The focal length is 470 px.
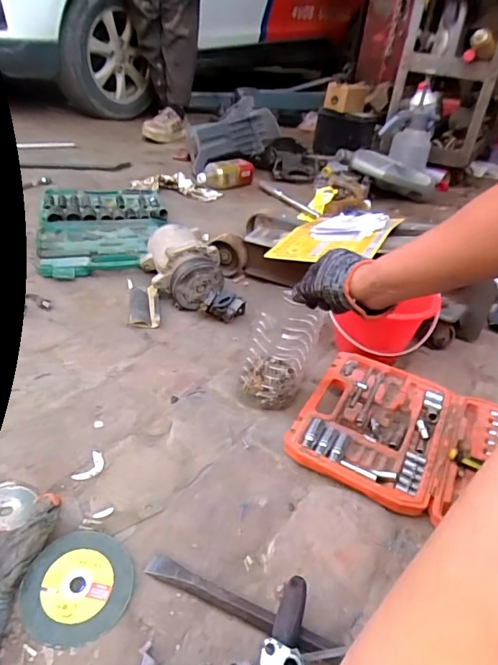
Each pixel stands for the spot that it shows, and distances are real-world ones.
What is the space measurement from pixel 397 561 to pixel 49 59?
2.029 m

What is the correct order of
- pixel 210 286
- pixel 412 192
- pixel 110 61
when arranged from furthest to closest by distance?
pixel 110 61, pixel 412 192, pixel 210 286

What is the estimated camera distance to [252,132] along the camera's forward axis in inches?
60.55

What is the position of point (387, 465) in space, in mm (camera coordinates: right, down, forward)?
(181, 174, 610)

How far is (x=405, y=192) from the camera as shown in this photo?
1.561m

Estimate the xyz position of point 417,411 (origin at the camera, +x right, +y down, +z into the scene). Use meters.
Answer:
(0.252, 0.117, 0.695)

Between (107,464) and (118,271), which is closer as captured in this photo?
(107,464)

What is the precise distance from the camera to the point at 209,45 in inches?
94.63

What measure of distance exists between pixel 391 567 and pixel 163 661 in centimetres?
25.7

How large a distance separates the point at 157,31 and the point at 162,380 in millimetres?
1628

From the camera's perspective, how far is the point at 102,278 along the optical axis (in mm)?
960

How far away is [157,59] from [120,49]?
0.184 m

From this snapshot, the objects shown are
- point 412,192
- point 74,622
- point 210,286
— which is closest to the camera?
point 74,622

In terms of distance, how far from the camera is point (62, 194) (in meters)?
1.230

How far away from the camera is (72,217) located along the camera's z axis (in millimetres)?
1115

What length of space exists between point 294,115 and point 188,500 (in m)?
2.468

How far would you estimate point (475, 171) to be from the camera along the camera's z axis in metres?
2.031

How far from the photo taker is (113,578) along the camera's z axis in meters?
0.467

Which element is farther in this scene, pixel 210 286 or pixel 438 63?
pixel 438 63

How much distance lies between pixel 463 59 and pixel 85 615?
185.4 cm

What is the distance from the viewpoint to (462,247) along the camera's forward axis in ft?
1.319

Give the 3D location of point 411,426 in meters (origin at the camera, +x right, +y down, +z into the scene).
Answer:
(0.233, 0.135, 0.668)

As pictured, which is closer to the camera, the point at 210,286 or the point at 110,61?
the point at 210,286
